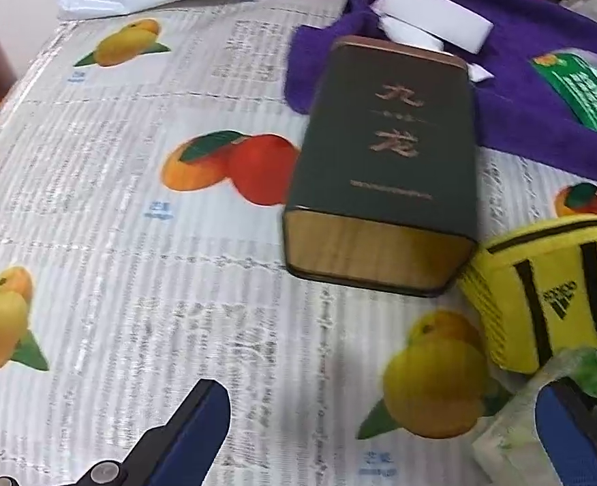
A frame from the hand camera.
Compute the depth of the green tissue pack at (527, 444) in camera coordinates. Give it in cm. Roughly is fine. Leave out the unit.
13
Checking: how far is the purple towel at (560, 125) from my camera right now? Give it in cm. Roughly is fine. Leave out the unit.
22
So how far away from us is the dark green tin at (383, 158) in this picture? Give it in cm. Roughly is fine. Leave out the unit.
17
Camera-to-white sponge at (445, 18) range? Give it in cm. Roughly is fine. Leave out the unit.
27
